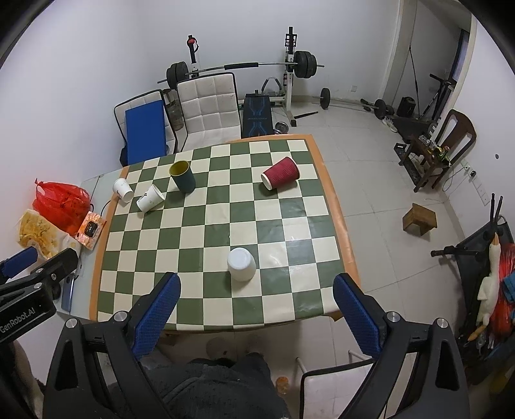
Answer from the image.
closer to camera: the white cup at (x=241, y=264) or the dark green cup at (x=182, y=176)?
white cup
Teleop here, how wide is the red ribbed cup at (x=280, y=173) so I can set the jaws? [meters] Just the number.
0.079
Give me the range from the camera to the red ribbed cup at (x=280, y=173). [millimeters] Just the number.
654
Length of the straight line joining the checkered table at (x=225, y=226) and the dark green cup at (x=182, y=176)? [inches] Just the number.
9.0
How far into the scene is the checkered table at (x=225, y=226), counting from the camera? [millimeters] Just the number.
652
